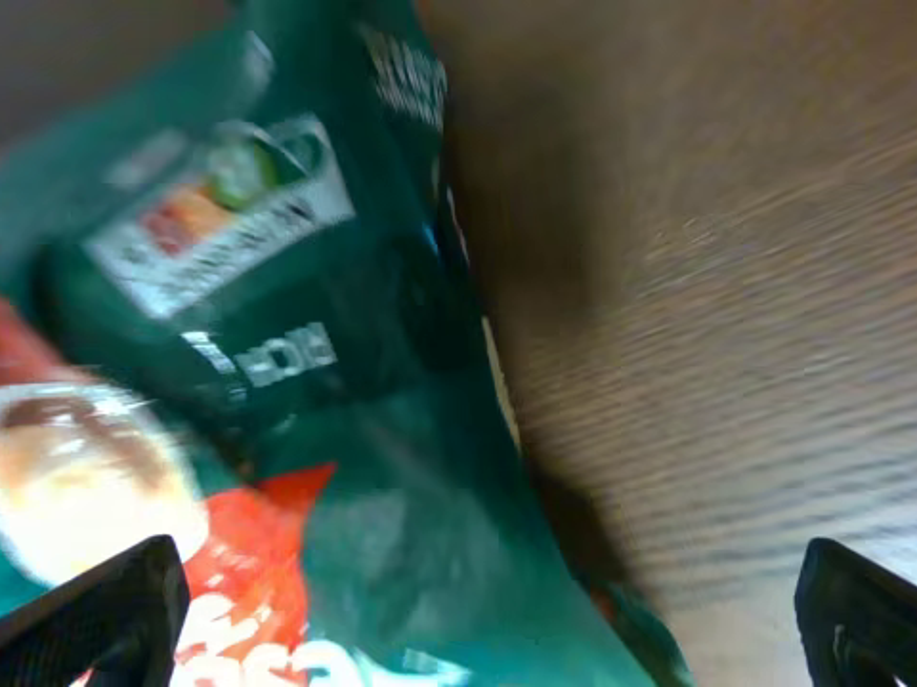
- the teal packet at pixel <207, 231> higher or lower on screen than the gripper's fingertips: Higher.
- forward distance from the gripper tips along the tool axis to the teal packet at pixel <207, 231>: 1.0 inches.
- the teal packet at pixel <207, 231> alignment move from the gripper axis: 1.8 inches left, 1.8 inches up.
